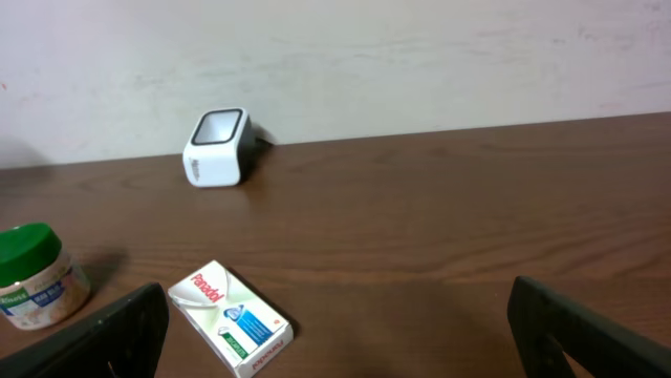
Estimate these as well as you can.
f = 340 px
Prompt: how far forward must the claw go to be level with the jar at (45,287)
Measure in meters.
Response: 0.166 m

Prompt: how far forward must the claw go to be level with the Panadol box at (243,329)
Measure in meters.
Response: 0.121 m

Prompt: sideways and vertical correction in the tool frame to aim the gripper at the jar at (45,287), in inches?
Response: left by 10.3 in, down by 5.4 in

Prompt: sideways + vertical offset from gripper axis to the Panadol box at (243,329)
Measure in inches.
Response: left by 2.7 in, down by 5.4 in

